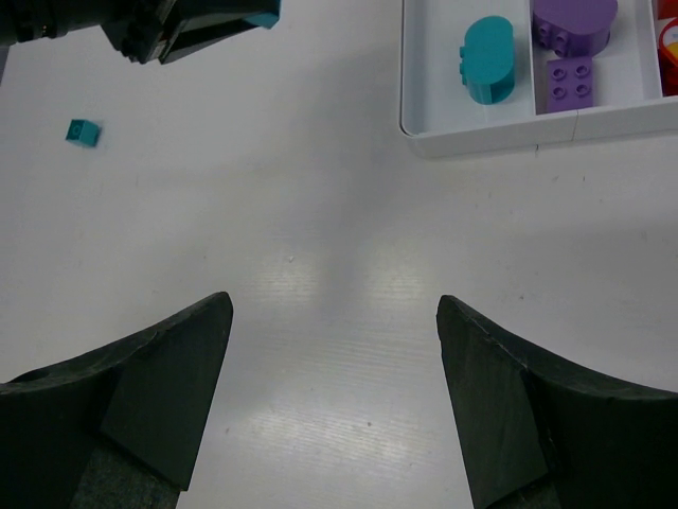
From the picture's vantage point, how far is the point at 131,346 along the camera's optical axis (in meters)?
0.095

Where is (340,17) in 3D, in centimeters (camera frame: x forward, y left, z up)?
(45.0, 0.8, 25.5)

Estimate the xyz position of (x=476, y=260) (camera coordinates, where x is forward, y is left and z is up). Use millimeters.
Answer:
(343, -106, -7)

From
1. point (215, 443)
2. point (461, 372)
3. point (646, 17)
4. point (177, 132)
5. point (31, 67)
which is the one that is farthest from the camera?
point (31, 67)

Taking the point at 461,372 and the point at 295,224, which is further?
the point at 295,224

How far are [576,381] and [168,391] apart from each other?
0.089m

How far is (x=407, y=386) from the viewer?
34.5 cm

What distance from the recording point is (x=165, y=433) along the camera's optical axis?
0.099 meters

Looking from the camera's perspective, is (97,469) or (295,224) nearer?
(97,469)

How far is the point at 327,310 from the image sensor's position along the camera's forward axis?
15.19 inches

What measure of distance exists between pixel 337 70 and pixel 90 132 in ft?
1.177

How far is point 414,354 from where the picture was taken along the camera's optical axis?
0.347 meters

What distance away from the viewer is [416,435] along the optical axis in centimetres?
33.4

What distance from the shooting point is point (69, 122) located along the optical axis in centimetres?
60.6

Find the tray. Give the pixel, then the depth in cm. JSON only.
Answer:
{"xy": [498, 132], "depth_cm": 32.4}

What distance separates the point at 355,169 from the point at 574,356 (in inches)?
9.66

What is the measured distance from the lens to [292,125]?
445 millimetres

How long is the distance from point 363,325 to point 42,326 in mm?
444
